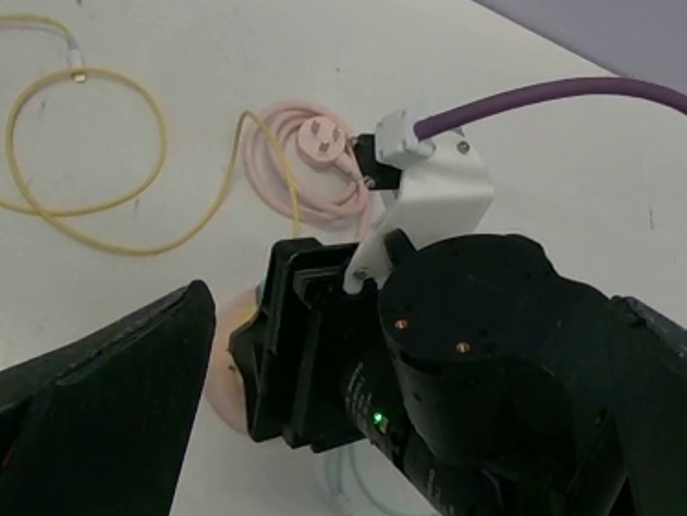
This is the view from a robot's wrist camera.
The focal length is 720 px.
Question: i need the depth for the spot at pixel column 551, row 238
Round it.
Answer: 65 cm

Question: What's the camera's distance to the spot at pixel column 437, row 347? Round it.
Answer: 21 cm

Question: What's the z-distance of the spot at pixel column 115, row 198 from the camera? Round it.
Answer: 49 cm

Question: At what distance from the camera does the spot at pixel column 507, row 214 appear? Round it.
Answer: 63 cm

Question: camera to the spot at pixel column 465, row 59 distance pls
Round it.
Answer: 67 cm

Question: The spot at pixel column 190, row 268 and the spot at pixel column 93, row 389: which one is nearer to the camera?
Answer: The spot at pixel column 93, row 389

